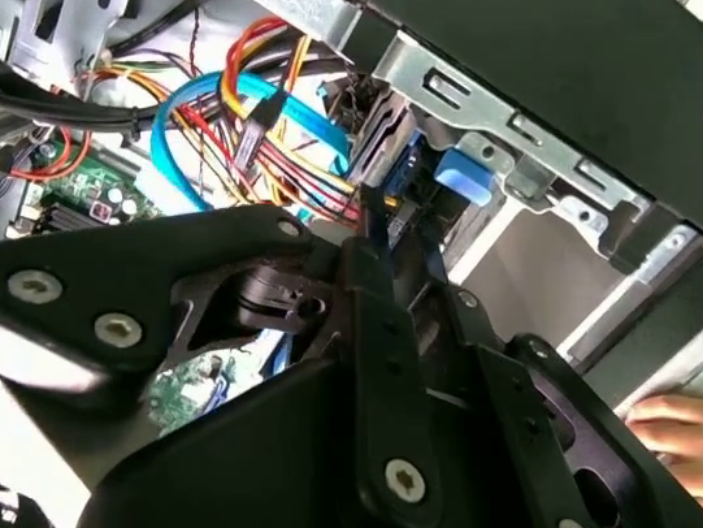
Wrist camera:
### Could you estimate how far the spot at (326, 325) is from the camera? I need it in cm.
About 10.5 cm.

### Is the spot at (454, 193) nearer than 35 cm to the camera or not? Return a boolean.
True

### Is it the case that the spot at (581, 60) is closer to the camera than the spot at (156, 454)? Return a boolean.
False

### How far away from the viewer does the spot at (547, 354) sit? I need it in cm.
11.8 cm from the camera.

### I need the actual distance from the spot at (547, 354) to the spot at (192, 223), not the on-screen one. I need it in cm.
Approximately 8.3 cm.

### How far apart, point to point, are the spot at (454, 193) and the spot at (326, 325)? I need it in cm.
Looks like 6.9 cm.

